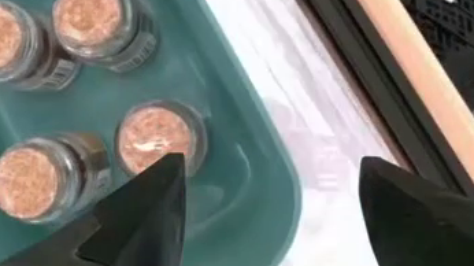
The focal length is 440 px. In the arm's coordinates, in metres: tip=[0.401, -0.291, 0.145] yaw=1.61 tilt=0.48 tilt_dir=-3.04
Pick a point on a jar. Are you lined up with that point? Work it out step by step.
Jar: pixel (52, 172)
Spot straight below the gripper: (261, 160)
Gap right in the image ≈ -0.091 m
Gap up in the image ≈ -0.004 m
Image right, in the arm's axes = (cos(yaw), sin(yaw)) = (cos(1.61), sin(1.61)) = (-0.039, 0.999)
Image up, in the arm's axes = (-sin(yaw), cos(yaw)) = (-0.999, -0.039)
Move = gap right × image right + gap up × image up = -0.091 × (-0.039, 0.999) + (-0.004) × (-0.999, -0.039) = (0.008, -0.091) m
Target = tip + move = (0.401, -0.291) + (0.008, -0.091) = (0.409, -0.382) m
Distance to move = √(0.008² + (-0.091)²) = 0.091 m
Lined up (within 0.02 m)? 0.091 ≥ 0.02, so no
